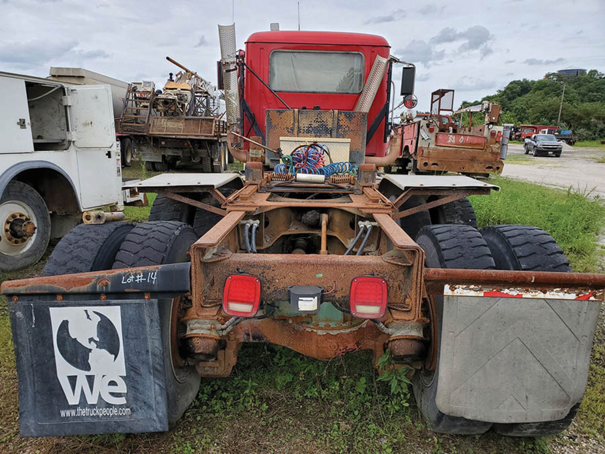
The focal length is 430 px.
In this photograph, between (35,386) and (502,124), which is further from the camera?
(502,124)

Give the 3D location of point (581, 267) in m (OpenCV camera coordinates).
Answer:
(3.25, 0.47, 5.01)

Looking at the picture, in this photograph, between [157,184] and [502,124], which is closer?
[157,184]

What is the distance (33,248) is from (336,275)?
15.9ft

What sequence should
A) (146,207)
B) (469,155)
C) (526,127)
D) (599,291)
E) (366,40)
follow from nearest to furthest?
(599,291) → (366,40) → (146,207) → (469,155) → (526,127)

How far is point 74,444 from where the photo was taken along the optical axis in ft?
7.34

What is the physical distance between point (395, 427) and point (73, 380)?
5.52 feet

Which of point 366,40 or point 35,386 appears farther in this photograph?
point 366,40

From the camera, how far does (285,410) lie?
2.57 m

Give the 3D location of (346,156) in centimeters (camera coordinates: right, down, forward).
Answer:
(44, -70, 430)

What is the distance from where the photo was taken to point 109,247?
2.60 m

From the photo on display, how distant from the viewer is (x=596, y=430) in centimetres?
248

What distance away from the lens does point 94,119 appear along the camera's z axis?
6.20 metres

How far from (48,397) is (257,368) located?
4.43 ft

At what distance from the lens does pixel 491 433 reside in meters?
2.41

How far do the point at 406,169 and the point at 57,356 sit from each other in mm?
14231

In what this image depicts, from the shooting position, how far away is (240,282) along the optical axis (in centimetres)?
194

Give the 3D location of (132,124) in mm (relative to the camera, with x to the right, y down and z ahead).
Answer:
(-5214, -3156, 13195)

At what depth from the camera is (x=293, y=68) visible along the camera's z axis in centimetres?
470

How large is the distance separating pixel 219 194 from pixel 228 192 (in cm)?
105

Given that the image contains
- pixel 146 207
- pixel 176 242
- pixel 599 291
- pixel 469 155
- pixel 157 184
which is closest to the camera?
pixel 599 291

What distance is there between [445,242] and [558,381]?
32.9 inches

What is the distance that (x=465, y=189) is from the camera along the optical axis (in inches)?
131
